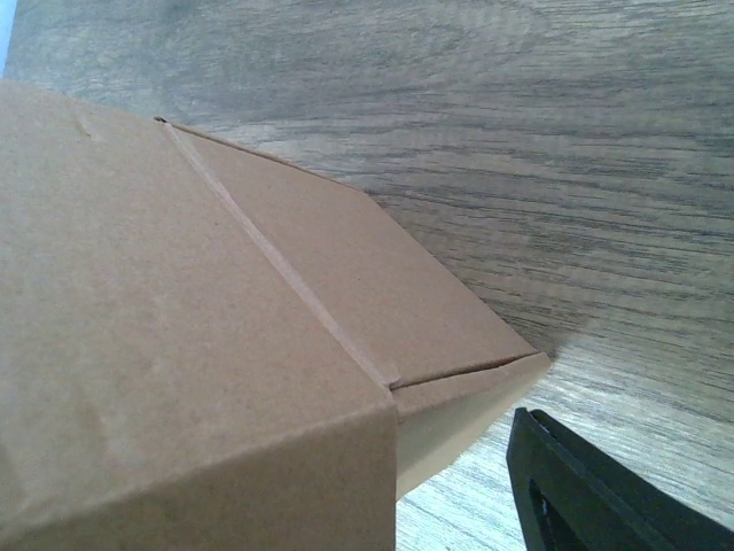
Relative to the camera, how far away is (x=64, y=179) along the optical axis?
8.1 cm

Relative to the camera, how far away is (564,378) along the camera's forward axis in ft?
0.514

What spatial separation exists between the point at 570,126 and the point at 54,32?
1.666 ft

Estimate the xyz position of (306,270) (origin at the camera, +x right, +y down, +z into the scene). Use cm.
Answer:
(-1.3, -0.1, 10.0)

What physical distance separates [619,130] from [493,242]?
0.058 meters

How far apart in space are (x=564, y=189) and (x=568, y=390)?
72 mm

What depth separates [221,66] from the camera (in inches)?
11.19

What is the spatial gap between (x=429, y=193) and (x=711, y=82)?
0.332 ft

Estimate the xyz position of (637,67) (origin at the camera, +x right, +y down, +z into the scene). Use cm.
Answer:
(9.5, -7.2, 15.4)

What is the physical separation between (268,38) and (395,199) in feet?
0.458

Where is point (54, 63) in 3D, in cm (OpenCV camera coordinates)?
(-30.2, -20.6, 43.1)

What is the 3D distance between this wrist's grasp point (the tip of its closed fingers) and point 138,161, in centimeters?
8.3

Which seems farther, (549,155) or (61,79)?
(61,79)

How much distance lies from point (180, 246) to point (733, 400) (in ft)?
0.515

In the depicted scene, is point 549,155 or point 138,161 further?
point 549,155

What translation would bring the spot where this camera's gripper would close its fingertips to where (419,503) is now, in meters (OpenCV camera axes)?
(0.021, 0.059, 0.086)

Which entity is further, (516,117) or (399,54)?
(399,54)

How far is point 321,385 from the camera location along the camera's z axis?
0.230ft

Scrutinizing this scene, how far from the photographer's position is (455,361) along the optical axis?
103 mm

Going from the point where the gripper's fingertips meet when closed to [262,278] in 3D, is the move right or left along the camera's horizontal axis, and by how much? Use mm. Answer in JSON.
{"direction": "left", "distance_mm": 22}

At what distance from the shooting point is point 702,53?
0.472ft

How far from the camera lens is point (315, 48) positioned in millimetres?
239

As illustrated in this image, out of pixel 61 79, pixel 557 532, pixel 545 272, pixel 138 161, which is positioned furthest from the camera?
pixel 61 79

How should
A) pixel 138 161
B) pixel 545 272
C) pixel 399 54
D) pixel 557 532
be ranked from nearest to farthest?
pixel 557 532
pixel 138 161
pixel 545 272
pixel 399 54

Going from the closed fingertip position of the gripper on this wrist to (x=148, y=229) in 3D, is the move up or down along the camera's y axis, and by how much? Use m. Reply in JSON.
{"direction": "up", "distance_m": 0.043}

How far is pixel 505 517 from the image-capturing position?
0.163 metres

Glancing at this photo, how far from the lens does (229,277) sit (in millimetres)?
83
